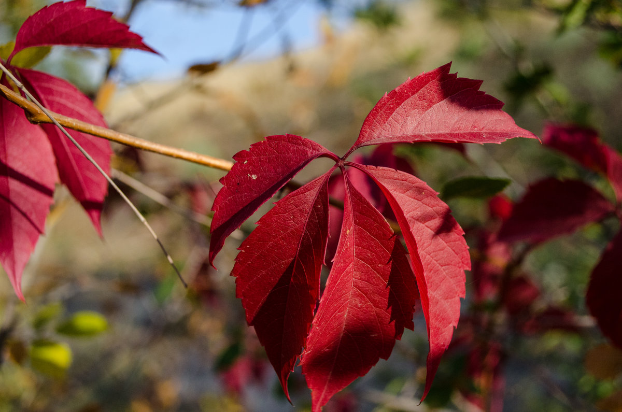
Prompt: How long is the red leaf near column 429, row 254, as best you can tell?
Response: about 7.9 cm

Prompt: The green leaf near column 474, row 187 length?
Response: about 3.4 cm

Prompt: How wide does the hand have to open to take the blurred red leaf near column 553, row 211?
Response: about 3.2 cm

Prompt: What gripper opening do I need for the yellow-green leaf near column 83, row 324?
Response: about 1.8 cm

